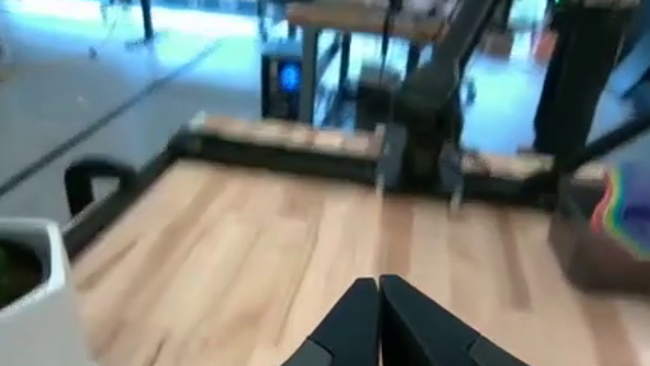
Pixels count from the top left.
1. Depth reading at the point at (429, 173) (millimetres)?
It's roughly 691 mm from the lens.
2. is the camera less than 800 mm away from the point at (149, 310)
Yep
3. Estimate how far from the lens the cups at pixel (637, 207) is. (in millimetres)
Maybe 516 mm.
